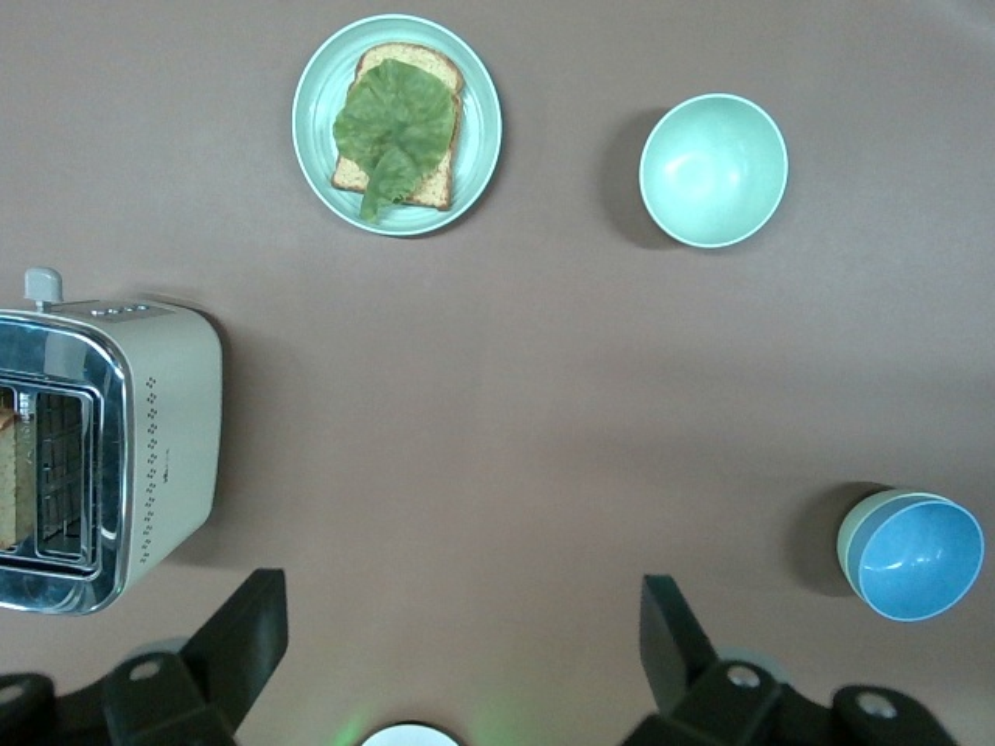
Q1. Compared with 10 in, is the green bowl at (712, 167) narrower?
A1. yes

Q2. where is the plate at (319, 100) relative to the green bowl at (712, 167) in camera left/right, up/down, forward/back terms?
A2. 15.1 in to the left, 2.4 in up, 0.5 in back

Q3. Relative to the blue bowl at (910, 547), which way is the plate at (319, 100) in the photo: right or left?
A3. left

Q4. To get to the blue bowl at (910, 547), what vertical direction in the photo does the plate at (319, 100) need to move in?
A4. down

